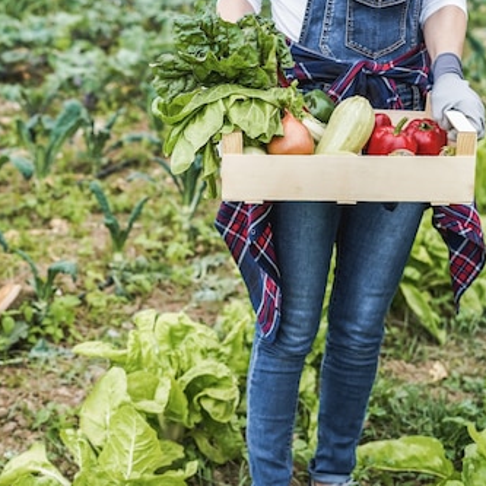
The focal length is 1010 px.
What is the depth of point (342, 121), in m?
2.059
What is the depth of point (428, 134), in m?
2.105
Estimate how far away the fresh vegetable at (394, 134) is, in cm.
209.8
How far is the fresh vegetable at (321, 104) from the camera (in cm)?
218.8
